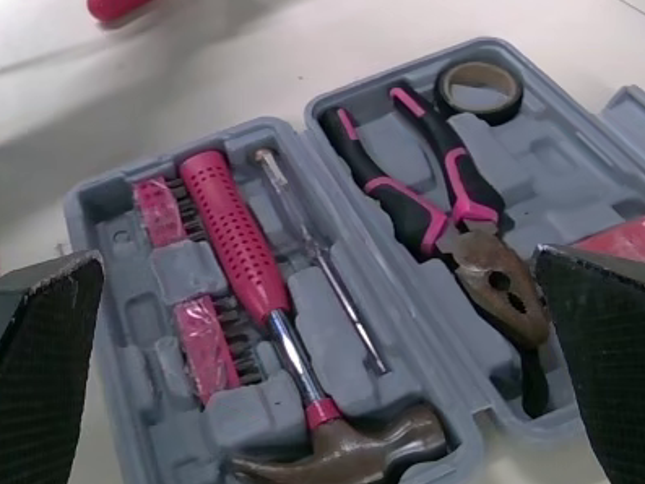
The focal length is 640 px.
In camera coordinates, the spot at (619,236) has a depth of 26.8 centimetres.
The distance between the lens and the spot at (320,104) is 33.5 centimetres.
The distance between the lens and the spot at (156,350) is 26.0 centimetres.
The range from the camera to the spot at (571,148) is 31.0 centimetres.
The straight-line distance between the spot at (619,236) and the spot at (156,350) is 19.4 centimetres.
The distance between the camera and the spot at (597,140) comes out to 30.7 centimetres.
The spot at (536,70) appears at a camera distance of 33.6 centimetres.
The depth of the spot at (145,44) is 41.2 centimetres.
